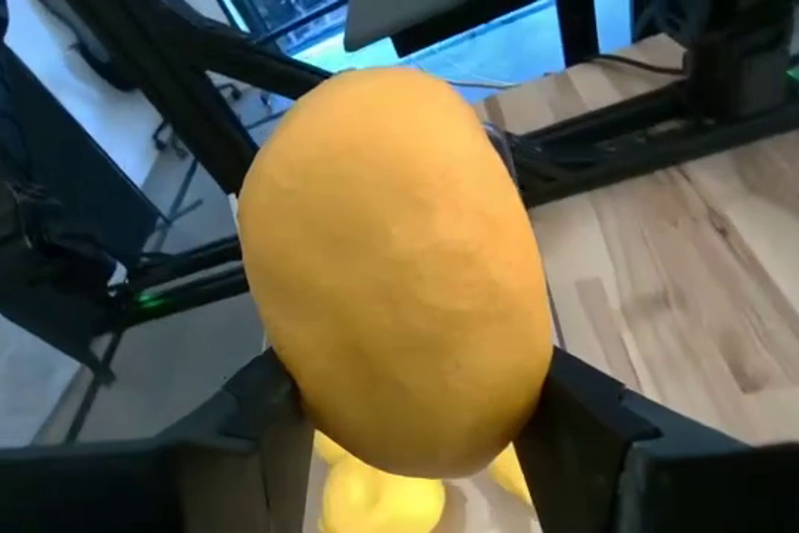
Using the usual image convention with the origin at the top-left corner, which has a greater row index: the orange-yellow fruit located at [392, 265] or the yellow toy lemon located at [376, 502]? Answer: the yellow toy lemon
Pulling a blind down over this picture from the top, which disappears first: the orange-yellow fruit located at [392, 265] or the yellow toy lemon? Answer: the orange-yellow fruit
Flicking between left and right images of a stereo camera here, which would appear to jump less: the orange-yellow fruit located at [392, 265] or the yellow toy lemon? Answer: the yellow toy lemon
